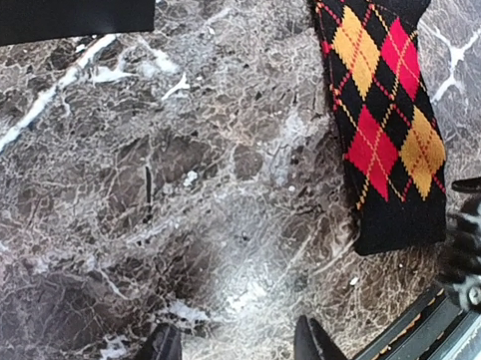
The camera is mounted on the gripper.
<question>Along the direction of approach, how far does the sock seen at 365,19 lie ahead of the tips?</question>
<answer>14.8 cm.</answer>
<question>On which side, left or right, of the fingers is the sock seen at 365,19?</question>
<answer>Right.</answer>
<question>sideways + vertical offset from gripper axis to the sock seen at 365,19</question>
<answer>8.2 cm right, 8.4 cm up.</answer>
